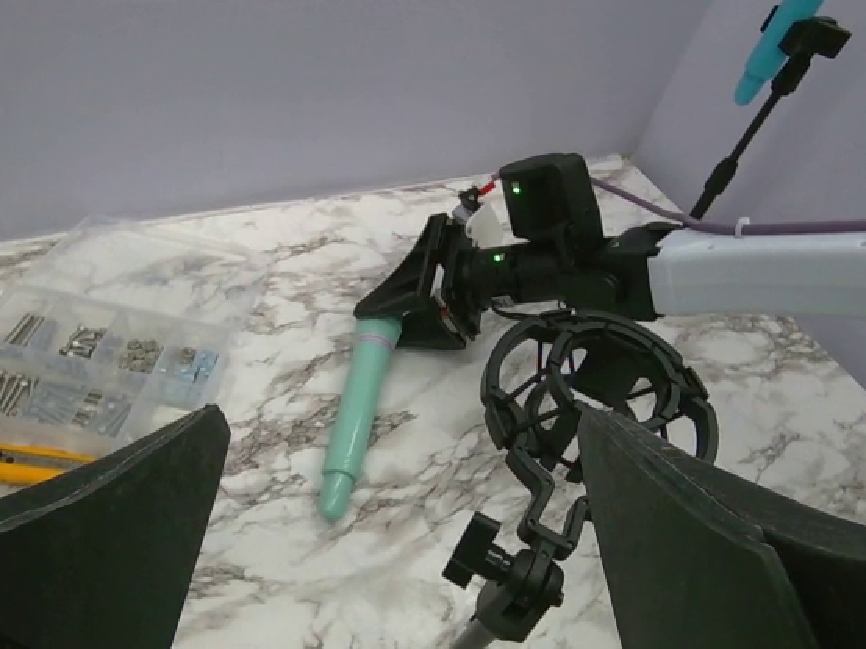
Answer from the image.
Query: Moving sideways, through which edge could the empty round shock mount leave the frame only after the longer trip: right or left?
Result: left
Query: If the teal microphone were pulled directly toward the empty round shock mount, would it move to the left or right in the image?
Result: right
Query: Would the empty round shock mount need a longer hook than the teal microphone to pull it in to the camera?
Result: no
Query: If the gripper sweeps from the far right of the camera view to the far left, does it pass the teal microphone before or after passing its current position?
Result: after
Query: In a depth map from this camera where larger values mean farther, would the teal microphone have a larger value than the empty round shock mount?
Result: yes
